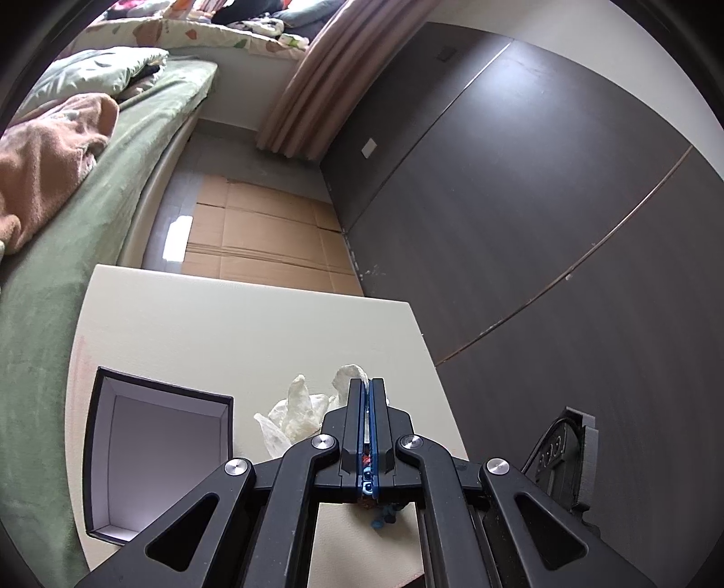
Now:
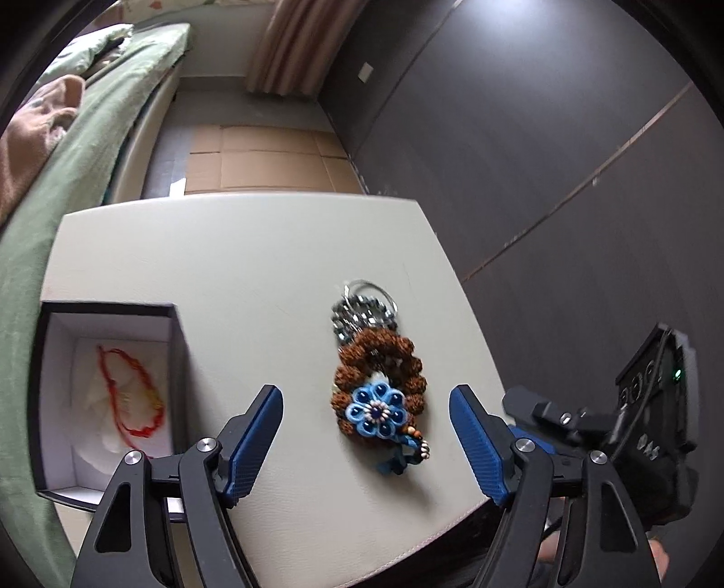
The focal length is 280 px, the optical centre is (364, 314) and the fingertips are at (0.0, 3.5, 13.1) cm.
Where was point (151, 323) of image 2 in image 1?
[209, 405]
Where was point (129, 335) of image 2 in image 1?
[180, 407]
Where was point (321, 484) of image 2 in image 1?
[329, 534]
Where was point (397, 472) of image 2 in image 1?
[390, 522]
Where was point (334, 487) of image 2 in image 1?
[339, 536]
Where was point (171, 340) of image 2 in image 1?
[227, 420]
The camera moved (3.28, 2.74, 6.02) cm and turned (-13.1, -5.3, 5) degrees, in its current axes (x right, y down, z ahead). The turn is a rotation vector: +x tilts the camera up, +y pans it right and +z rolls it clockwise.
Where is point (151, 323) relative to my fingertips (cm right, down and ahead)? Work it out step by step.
Match in image 1: (209, 405)
Lens distortion: too large to triangulate
Estimated depth ≈ 12.8 cm
Right of the camera ≈ -12.4 cm
Down from the camera ≈ 0.5 cm
From the fingertips = (right, down, depth) − fingertips = (-12.4, 0.5, 12.8) − (0.0, 3.5, 13.1) = (-12.4, -3.0, -0.3) cm
If I closed now, would that point be between the fingertips? no
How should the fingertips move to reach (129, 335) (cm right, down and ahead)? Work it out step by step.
Match in image 1: (180, 407)
Lens distortion: too large to triangulate
Estimated depth ≈ 13.8 cm
Right of the camera ≈ -15.8 cm
Down from the camera ≈ 1.4 cm
From the fingertips = (right, down, depth) − fingertips = (-15.8, 1.4, 13.8) − (0.0, 3.5, 13.1) = (-15.8, -2.1, 0.7) cm
If I closed now, would that point be between the fingertips? no
